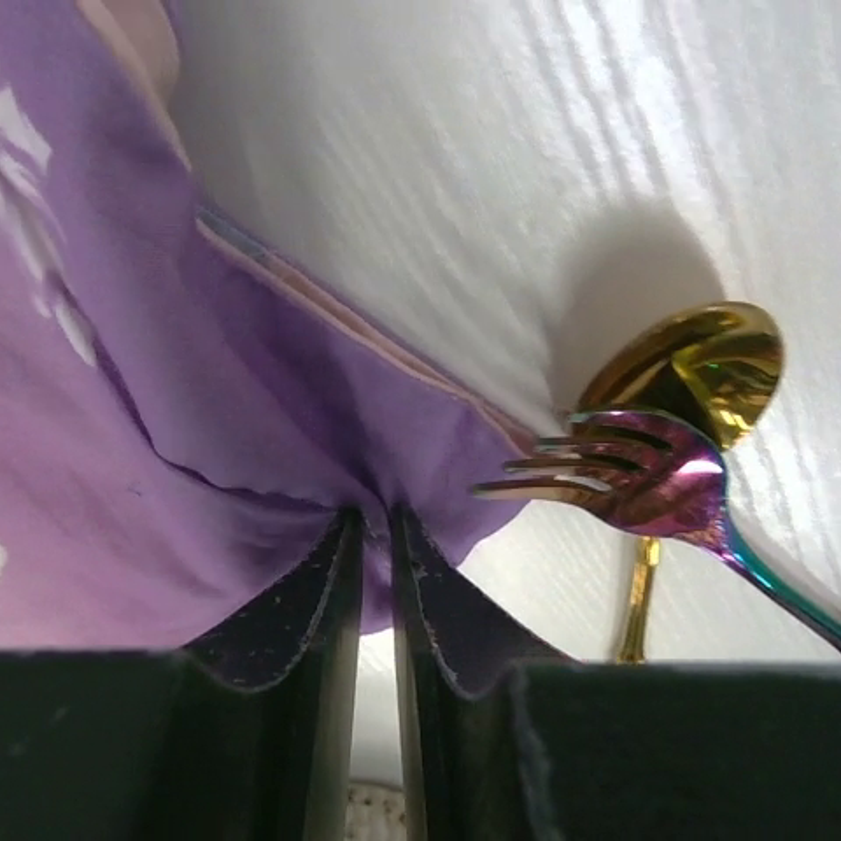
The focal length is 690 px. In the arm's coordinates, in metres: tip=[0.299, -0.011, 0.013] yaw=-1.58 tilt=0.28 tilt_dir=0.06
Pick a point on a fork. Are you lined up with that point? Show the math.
Fork: at (635, 468)
Where the gripper would land: (375, 519)
Gap right in the image ≈ 0.049 m
Gap up in the image ≈ 0.023 m
Image right, in the arm's axes = (cos(yaw), sin(yaw)) = (cos(-1.58), sin(-1.58)) = (-0.009, -1.000)
Image up, in the arm's axes = (-sin(yaw), cos(yaw)) = (1.000, -0.009)
Move = gap right × image right + gap up × image up = 0.049 × (-0.009, -1.000) + 0.023 × (1.000, -0.009) = (0.023, -0.049) m
Target = tip + move = (0.299, -0.011) + (0.023, -0.049) = (0.322, -0.060) m
Length of the move = √(0.023² + (-0.049)²) = 0.054 m
Lined up (within 0.02 m)? 0.054 ≥ 0.02, so no
